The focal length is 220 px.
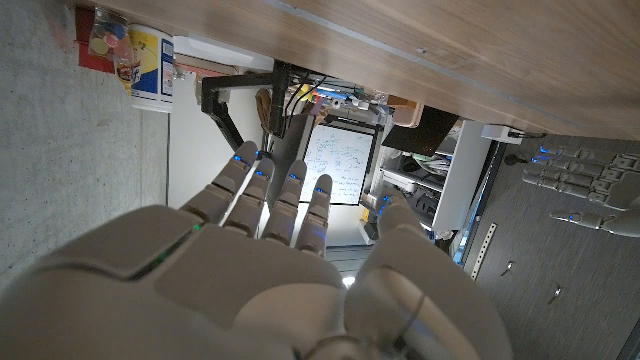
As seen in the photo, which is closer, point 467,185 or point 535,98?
point 535,98

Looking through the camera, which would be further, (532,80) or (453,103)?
(453,103)

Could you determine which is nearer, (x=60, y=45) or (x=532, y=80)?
(x=532, y=80)

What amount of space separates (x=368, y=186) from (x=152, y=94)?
2.55 metres

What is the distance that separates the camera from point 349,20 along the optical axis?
27.9 cm

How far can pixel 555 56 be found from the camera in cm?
26.9

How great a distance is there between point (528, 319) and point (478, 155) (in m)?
1.31

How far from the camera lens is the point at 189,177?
218.0 centimetres

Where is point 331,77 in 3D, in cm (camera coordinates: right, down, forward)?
(5.1, -31.9, 71.0)

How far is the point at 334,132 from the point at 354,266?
1.56 metres

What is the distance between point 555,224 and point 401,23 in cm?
228.5

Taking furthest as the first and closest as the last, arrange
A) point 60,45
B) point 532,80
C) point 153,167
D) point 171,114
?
1. point 171,114
2. point 153,167
3. point 60,45
4. point 532,80

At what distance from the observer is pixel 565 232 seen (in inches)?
64.51

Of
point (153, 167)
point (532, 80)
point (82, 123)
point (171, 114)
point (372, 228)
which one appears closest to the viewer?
point (532, 80)

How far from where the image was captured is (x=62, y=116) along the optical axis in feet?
1.99

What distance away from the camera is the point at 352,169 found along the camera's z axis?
263.9 cm

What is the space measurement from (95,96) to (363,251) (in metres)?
3.05

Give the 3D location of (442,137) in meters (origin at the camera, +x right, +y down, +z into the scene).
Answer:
(0.497, -0.174, 0.869)

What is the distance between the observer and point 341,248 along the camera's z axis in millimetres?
3159

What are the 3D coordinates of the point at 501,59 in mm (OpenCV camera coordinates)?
(255, -160, 304)

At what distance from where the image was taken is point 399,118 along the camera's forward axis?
921 mm

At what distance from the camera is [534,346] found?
1.75 metres

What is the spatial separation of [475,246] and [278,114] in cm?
245.1
